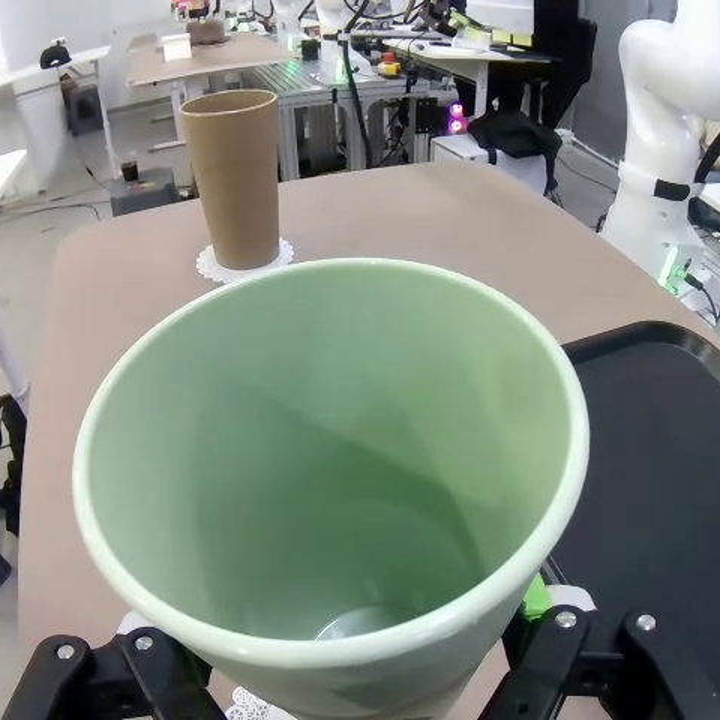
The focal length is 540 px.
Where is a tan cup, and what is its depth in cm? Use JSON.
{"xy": [228, 126], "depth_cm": 40.7}
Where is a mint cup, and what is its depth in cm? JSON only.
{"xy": [332, 464], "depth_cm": 14.7}
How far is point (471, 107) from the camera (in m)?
2.577
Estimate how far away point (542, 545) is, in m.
0.065
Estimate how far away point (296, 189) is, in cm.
65.1
